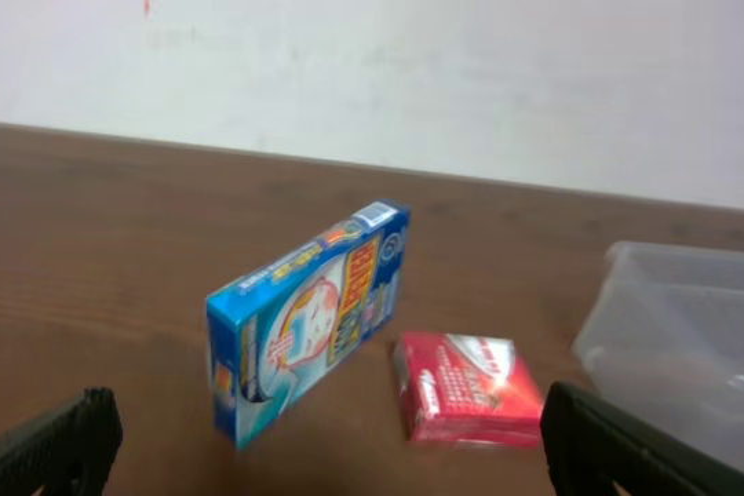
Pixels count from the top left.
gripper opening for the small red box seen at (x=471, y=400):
8.7 centimeters
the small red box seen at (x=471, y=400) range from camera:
27.4 centimeters
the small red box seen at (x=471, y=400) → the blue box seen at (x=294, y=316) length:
12.2 centimeters
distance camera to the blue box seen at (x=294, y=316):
25.8 centimeters
